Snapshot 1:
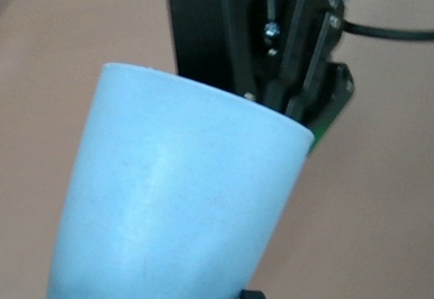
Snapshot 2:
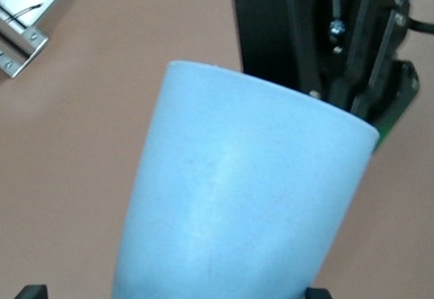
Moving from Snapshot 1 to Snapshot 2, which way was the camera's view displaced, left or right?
left
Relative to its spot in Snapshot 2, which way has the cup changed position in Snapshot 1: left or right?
left
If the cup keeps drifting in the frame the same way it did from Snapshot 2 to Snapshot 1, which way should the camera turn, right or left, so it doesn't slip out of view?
left
